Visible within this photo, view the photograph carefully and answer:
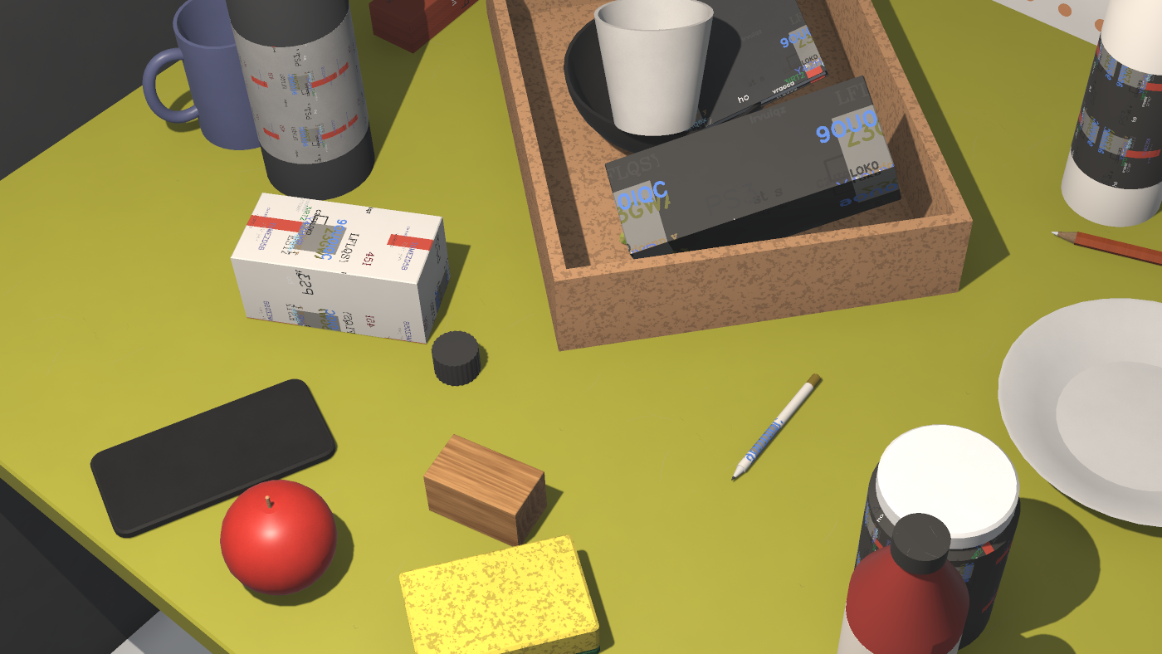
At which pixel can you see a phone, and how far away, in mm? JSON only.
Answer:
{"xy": [211, 457], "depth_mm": 1131}

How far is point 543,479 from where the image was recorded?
1.080 metres

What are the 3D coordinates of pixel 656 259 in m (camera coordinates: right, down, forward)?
(0.053, -0.047, 1.150)

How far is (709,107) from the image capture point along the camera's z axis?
4.194 feet

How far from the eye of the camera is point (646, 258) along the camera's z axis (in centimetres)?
115.1

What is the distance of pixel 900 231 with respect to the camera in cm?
116.1

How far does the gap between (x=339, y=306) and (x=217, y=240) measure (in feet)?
0.488

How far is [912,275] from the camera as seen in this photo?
1.199 metres

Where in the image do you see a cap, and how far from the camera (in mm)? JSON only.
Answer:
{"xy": [456, 358], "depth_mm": 1166}

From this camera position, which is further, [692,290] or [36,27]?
[36,27]

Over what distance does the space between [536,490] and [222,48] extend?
0.449 m

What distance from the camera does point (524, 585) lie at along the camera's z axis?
3.378 feet

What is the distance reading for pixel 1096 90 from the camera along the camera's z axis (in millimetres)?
1194

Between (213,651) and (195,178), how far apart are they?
42.8 cm

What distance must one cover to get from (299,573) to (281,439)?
0.452 feet

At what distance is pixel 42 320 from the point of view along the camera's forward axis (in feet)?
4.038

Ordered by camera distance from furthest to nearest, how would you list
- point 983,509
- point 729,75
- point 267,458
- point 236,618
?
point 729,75
point 267,458
point 236,618
point 983,509

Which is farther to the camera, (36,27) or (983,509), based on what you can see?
(36,27)

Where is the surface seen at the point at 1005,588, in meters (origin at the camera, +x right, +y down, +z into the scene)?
(0.271, 0.167, 1.054)
